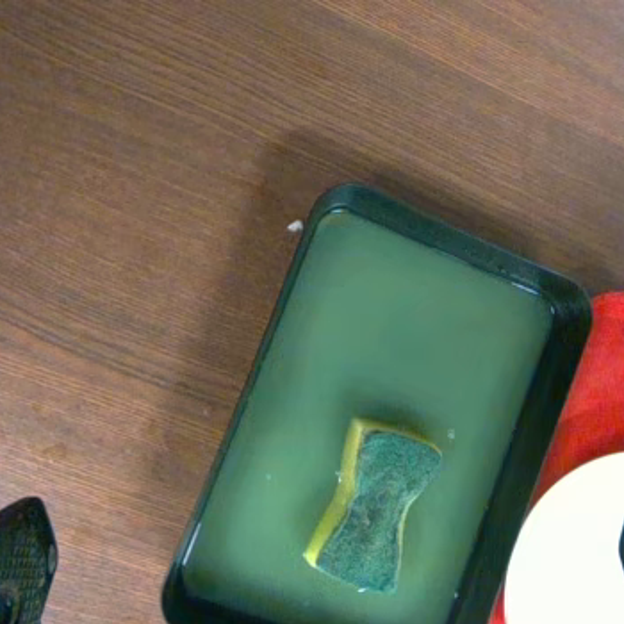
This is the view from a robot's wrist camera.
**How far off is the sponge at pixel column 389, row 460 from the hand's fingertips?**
about 10.1 in

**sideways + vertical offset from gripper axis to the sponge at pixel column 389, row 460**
1.1 in to the right, 6.0 in down

